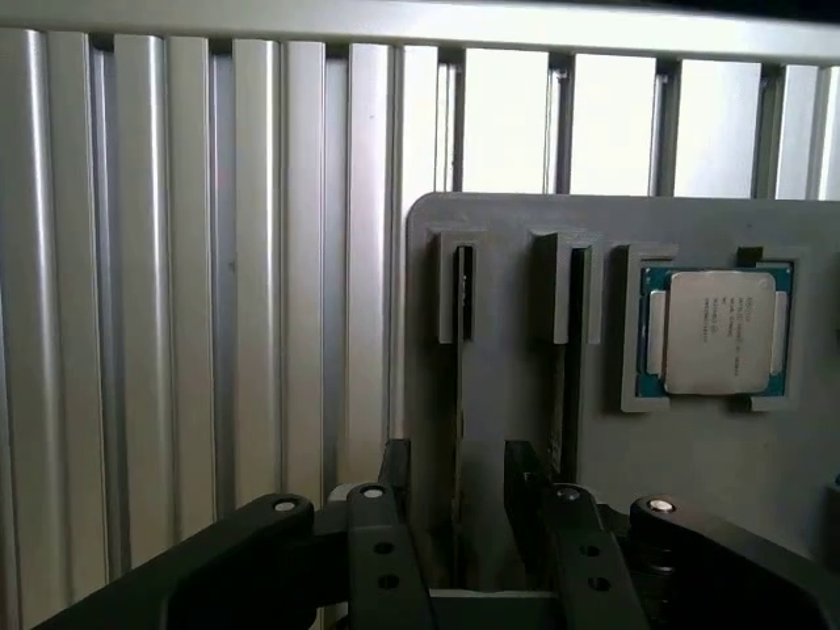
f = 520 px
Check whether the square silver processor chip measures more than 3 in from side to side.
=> no
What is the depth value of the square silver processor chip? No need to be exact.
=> The depth is 7 in.
